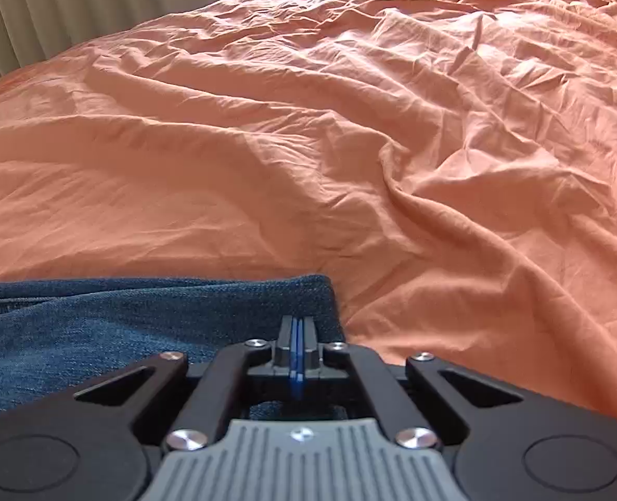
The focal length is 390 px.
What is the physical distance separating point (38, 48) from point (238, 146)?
1617 mm

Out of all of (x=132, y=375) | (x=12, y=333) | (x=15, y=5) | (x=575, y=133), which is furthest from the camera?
(x=15, y=5)

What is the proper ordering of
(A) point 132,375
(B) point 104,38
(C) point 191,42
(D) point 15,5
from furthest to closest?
(D) point 15,5
(B) point 104,38
(C) point 191,42
(A) point 132,375

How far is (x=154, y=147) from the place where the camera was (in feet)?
0.825

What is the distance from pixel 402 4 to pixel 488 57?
0.697ft

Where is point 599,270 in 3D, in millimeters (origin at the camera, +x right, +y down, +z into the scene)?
(130, 10, 139)

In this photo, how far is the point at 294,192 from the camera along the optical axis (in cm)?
19.9

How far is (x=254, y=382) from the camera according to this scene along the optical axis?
9.1 centimetres

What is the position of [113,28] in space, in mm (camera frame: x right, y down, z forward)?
(-745, -836, 1168)

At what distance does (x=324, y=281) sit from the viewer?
154 mm

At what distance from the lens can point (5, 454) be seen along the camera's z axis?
0.042m

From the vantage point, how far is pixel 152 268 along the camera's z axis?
0.176 metres

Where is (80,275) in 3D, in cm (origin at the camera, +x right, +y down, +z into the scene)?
(-11.8, 1.4, 17.7)

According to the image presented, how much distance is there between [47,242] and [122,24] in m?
1.397

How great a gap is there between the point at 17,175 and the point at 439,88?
1.194ft

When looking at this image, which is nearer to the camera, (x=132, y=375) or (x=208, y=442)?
(x=208, y=442)

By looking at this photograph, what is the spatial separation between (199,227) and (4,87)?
33.02 inches

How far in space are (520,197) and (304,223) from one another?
10.9 cm

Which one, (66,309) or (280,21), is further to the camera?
(280,21)

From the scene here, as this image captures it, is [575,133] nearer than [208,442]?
No

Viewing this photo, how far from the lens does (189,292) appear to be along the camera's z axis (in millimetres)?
143

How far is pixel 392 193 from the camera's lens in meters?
0.190

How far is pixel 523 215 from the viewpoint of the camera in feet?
0.552
